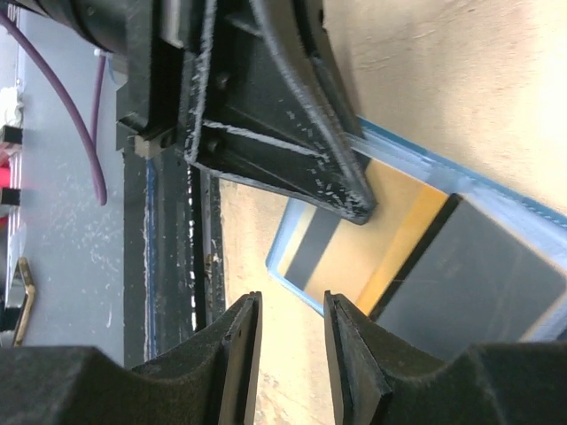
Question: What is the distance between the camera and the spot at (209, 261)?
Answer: The distance from the camera to the spot at (209, 261) is 29.6 cm.

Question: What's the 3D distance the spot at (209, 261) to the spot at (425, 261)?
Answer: The real-world distance between the spot at (209, 261) and the spot at (425, 261) is approximately 18.3 cm.

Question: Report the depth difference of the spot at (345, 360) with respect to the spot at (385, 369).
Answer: Compared with the spot at (385, 369), the spot at (345, 360) is farther from the lens by 3.0 cm.

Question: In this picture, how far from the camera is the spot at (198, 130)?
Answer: The spot at (198, 130) sits 15.4 cm from the camera.

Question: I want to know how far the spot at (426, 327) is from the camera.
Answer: Seen from the camera, the spot at (426, 327) lies at a depth of 15.2 cm.

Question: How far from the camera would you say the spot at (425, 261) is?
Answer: The scene depth at the spot at (425, 261) is 15.5 cm.

